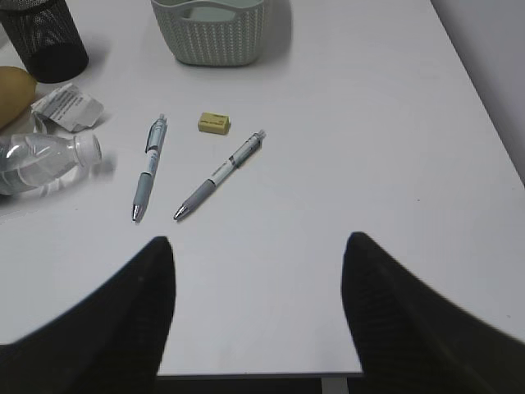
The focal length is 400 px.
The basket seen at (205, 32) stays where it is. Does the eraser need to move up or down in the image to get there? Up
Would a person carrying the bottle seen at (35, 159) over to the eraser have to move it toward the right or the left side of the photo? Right
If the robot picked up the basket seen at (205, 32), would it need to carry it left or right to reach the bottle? Left
